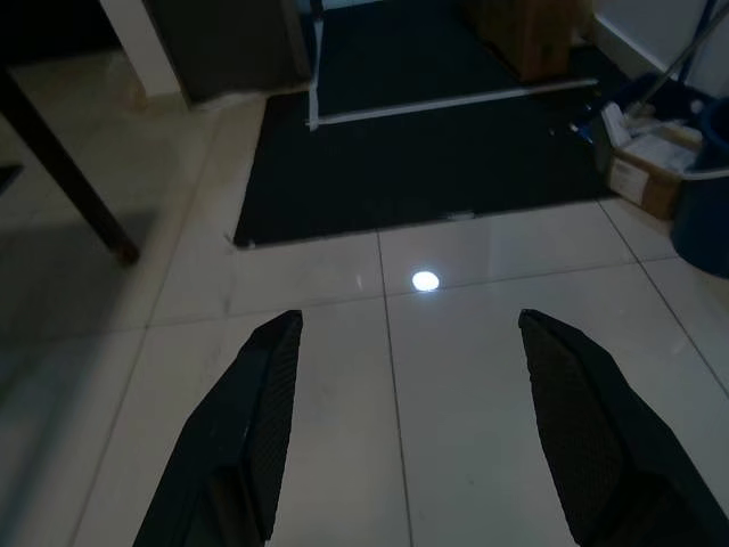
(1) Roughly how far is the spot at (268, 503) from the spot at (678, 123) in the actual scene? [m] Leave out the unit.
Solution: 1.446
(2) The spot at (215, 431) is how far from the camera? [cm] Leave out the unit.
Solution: 7.0
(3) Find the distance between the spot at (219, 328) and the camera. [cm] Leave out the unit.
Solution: 103.0
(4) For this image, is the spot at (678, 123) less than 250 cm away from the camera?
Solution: Yes.
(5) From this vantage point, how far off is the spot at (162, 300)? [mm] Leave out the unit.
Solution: 1121
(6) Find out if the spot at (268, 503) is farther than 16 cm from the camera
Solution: No.
